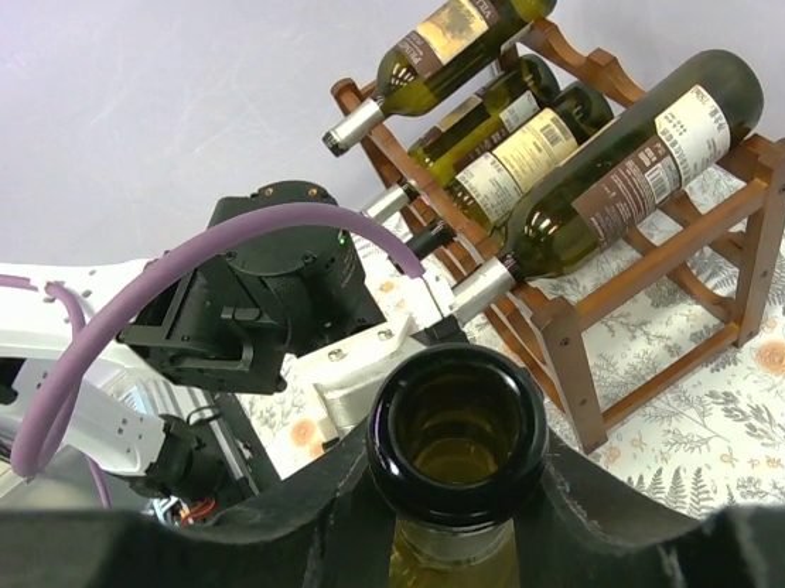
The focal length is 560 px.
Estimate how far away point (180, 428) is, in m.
0.662
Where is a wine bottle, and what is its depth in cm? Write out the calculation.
Pixel: (683, 126)
Edge pixels: (574, 156), (631, 226)
Span in pixels = √((631 - 574)² + (226 - 156)²) = 90 px
Real span ≈ 6.7 cm
Distance from the camera = focal length × real span / span in pixels = 560 × 6.7 / 90 = 41.7 cm
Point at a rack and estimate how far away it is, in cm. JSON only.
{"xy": [542, 328], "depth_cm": 38.7}
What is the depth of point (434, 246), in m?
0.636
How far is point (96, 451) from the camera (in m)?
0.560
